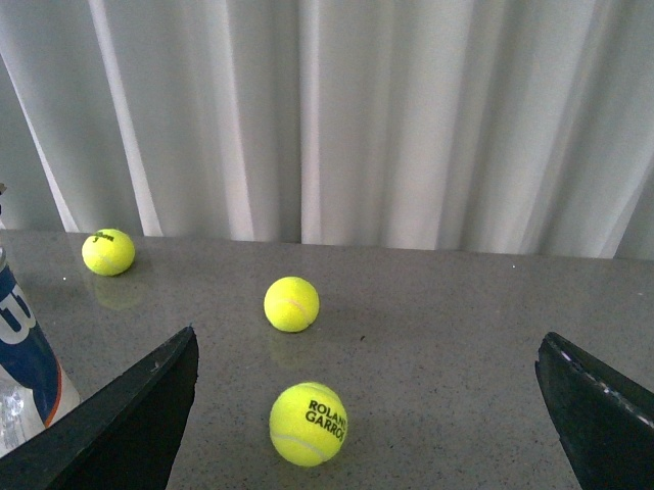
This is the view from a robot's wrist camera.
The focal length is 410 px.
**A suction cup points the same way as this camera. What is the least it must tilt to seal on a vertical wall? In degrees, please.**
28

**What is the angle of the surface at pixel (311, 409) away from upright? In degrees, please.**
63

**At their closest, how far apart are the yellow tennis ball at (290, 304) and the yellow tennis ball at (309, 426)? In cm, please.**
13.3

